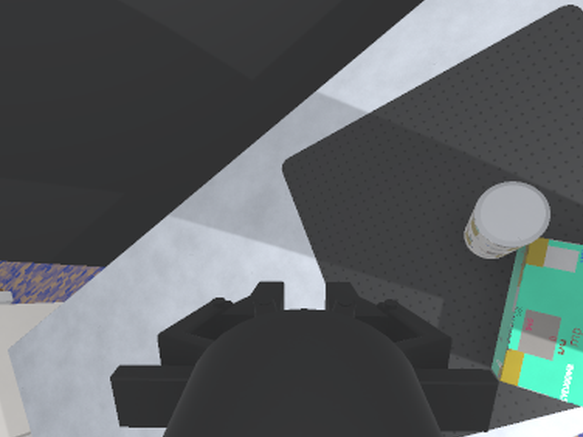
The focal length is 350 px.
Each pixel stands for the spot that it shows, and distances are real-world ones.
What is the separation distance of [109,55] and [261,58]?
0.268 meters

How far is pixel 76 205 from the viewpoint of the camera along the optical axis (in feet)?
2.543

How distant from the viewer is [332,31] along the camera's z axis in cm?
74.3

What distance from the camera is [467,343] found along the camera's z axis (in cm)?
38.2

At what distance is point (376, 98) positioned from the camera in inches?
18.88

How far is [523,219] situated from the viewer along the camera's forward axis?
27.0 cm

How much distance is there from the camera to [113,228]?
0.906 metres

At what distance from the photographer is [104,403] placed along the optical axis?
22.25 inches

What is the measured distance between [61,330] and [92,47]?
0.470 m

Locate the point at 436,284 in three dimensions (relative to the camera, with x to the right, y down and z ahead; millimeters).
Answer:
(171, 79, 407)

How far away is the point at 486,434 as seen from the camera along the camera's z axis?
1.180 feet

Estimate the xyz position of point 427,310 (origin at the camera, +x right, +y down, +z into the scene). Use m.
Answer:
(0.160, 0.110, 0.405)
